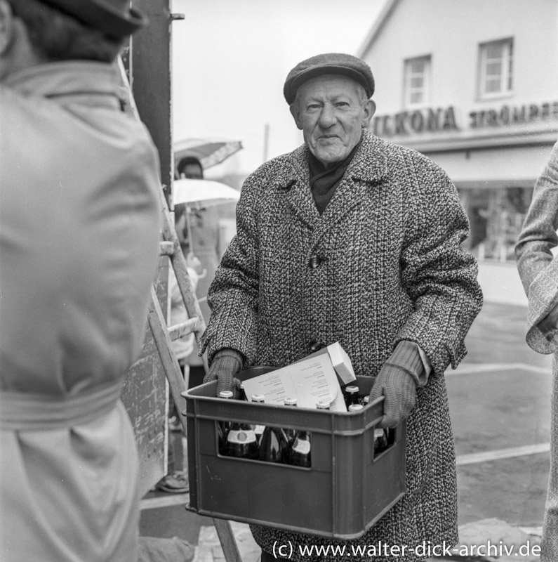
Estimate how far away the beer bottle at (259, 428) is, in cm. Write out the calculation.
Endpoints: (257, 394), (258, 444)
Actual size ≈ 15.5 cm
Size in the image = √((258 − 257)² + (444 − 394)²) = 50 px
Focal length ≈ 770 px
Distance = focal length × actual size / size in the image = 770 × 15.5 / 50 = 238.7 cm
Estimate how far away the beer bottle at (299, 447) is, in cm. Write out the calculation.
Endpoints: (300, 431), (300, 467)
Actual size ≈ 10.6 cm
Size in the image = 467 − 431 = 36 px
Distance = focal length × actual size / size in the image = 770 × 10.6 / 36 = 226.7 cm
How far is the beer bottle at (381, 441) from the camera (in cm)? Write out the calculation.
Endpoints: (378, 427), (378, 454)
Actual size ≈ 8.5 cm
Size in the image = 454 − 427 = 27 px
Distance = focal length × actual size / size in the image = 770 × 8.5 / 27 = 242.4 cm
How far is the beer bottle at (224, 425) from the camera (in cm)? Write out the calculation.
Endpoints: (225, 390), (224, 454)
Actual size ≈ 19.1 cm
Size in the image = √((225 − 224)² + (454 − 390)²) = 64 px
Distance = focal length × actual size / size in the image = 770 × 19.1 / 64 = 229.8 cm
